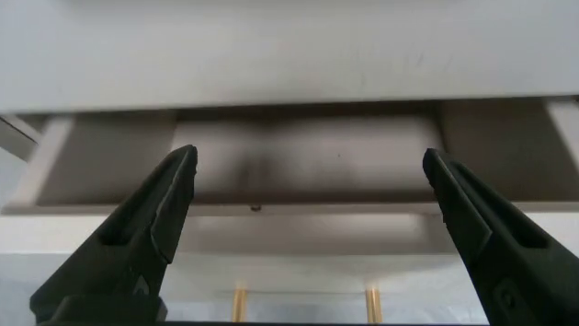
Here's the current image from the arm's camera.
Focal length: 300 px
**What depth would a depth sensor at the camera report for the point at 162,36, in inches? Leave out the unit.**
5.1

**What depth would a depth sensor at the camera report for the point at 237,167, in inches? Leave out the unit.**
14.3

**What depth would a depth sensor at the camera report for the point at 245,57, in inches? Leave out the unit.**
5.5

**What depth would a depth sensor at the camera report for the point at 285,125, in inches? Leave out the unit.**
15.0

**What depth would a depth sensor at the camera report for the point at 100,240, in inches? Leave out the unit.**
3.0

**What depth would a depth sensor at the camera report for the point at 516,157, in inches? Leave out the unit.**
8.3

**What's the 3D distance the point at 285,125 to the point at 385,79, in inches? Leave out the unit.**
9.3

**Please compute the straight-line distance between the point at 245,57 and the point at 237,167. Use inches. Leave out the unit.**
9.2

